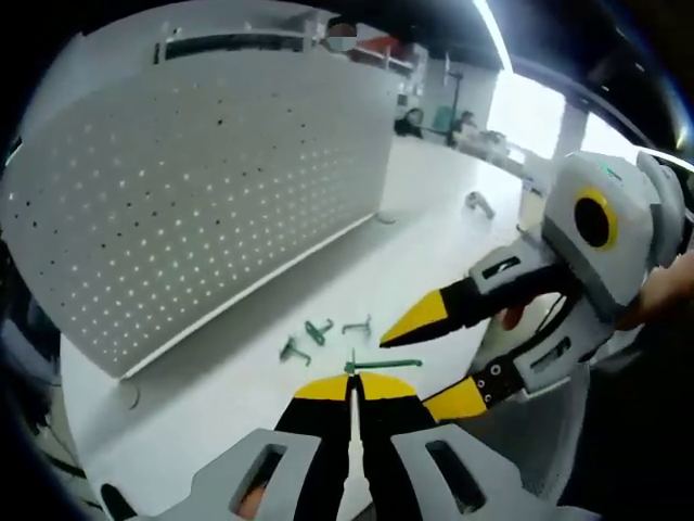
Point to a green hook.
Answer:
(382, 365)

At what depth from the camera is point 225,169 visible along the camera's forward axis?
23.9 cm

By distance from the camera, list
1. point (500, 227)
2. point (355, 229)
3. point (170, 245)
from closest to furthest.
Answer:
1. point (170, 245)
2. point (355, 229)
3. point (500, 227)

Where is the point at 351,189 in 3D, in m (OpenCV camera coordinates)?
(0.004, -0.161, 0.472)

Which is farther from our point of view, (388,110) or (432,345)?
(388,110)

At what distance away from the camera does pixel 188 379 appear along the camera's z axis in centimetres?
24.5

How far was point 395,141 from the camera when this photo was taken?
1459 mm

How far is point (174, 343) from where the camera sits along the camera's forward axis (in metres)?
0.279

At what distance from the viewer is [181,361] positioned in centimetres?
26.2

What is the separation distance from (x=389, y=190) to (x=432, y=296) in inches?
26.79

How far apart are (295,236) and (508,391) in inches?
15.43

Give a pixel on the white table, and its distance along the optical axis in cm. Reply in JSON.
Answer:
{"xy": [434, 217], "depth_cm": 63.7}

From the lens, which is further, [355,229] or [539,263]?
[355,229]

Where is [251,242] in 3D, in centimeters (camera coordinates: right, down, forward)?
(-15.4, -3.5, 33.5)

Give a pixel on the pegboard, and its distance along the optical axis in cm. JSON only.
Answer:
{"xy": [206, 185], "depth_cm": 22.9}

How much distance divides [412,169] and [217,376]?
1.039m

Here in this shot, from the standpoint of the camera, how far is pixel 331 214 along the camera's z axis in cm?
46.4

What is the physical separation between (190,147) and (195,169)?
0.030 meters

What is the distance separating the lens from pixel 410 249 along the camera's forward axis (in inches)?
20.23

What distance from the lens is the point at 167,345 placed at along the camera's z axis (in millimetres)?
270
